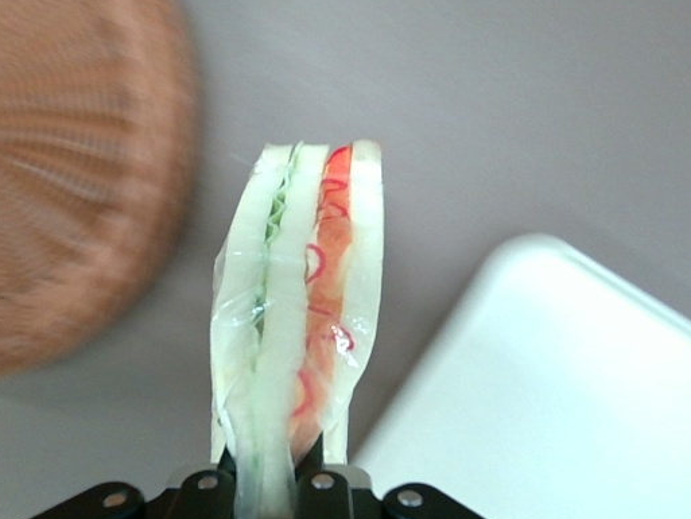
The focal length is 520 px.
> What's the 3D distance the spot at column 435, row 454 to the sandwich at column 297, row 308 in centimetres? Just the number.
23.8
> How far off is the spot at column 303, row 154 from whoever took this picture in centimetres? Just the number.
17.2
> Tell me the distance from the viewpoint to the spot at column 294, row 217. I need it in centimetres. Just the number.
15.5
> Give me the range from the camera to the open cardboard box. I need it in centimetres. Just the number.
No open cardboard box visible.
